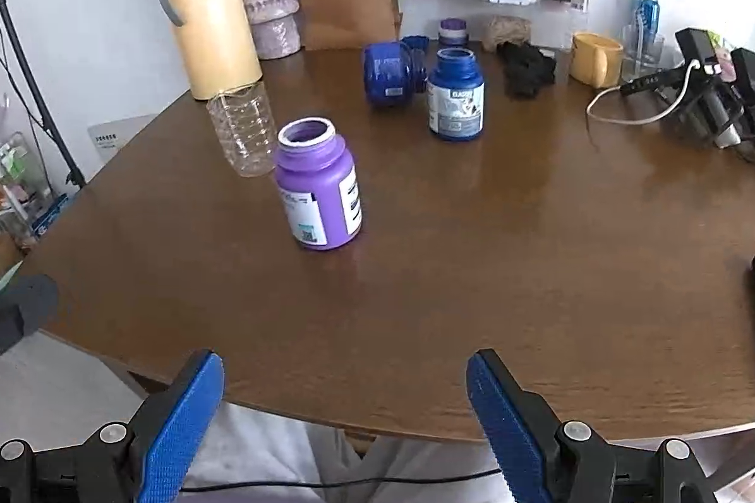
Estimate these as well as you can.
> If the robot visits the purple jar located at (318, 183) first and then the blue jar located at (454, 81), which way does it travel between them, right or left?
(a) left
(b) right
b
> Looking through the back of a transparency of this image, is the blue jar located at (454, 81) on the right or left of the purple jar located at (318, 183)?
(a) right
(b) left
b
